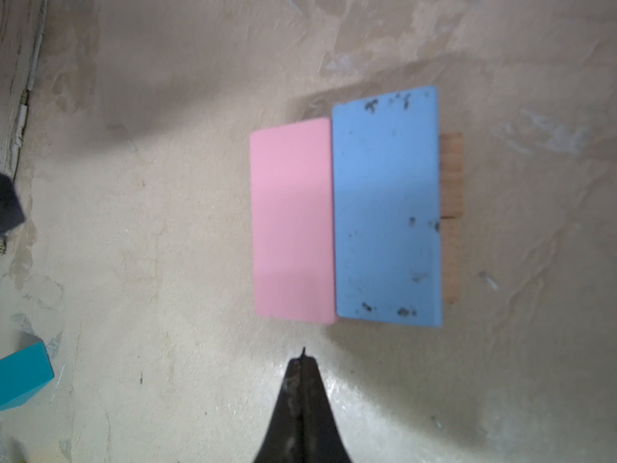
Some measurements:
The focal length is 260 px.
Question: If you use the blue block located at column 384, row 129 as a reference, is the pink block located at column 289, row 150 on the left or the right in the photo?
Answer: left

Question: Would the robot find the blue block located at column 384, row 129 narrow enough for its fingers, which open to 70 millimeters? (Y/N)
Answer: Y

